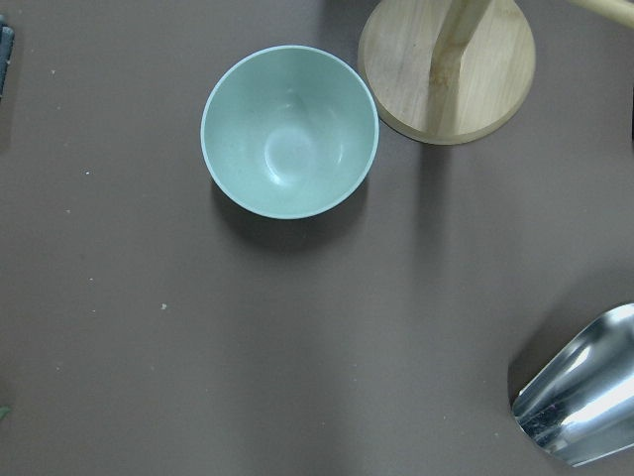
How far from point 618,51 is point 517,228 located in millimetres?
180

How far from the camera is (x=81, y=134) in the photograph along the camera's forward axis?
0.411m

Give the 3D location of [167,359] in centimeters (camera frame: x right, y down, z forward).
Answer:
(-12.8, 10.4, 38.9)

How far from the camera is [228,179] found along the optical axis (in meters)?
0.356

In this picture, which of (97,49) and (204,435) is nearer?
(204,435)

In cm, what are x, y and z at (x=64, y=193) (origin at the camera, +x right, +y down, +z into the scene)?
(-22.5, -3.8, 40.7)

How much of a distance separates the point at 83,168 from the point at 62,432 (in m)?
0.229

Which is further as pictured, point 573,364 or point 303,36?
point 303,36

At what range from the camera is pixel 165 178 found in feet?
1.325

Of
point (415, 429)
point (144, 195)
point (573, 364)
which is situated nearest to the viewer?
point (573, 364)

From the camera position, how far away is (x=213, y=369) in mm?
386

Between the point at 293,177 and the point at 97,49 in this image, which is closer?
the point at 293,177

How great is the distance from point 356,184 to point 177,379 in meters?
0.221

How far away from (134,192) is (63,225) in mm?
69

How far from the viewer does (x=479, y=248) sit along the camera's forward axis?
0.384 m

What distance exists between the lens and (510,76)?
38.7 centimetres

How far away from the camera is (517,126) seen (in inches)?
15.46

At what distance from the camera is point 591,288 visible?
1.234ft

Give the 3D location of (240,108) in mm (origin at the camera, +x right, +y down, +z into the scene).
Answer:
(-63, -104, 371)

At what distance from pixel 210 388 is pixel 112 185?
196 millimetres

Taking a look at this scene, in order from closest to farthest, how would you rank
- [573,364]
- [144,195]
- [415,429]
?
[573,364] → [415,429] → [144,195]

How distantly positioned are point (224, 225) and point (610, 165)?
332 millimetres

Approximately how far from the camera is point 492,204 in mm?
387
